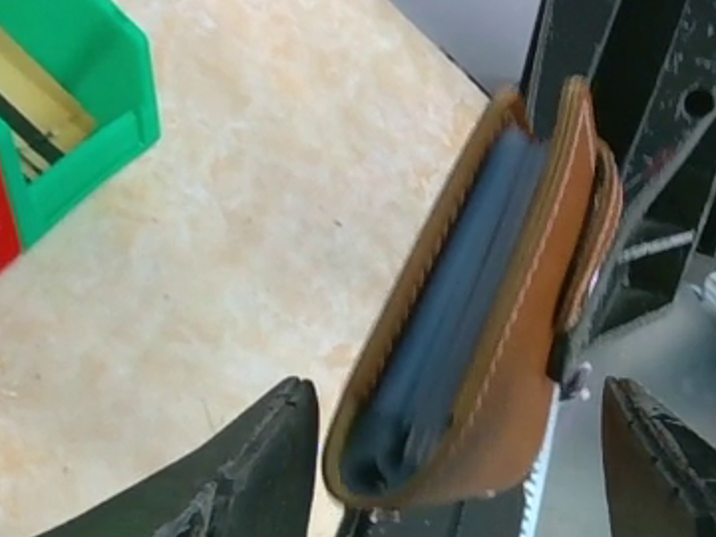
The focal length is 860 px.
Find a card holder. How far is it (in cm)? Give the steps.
Location: (434, 434)
Opposite edges: (407, 505), (581, 78)
Apparent size = sqrt((581 - 407)^2 + (505 - 78)^2) = 461 px
Real size ≈ 7.5 cm
Distance = focal length * real size / apparent size = 860 * 7.5 / 461 = 14.0 cm
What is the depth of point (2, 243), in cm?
39.9
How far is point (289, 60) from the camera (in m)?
0.664
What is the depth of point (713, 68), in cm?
21.8
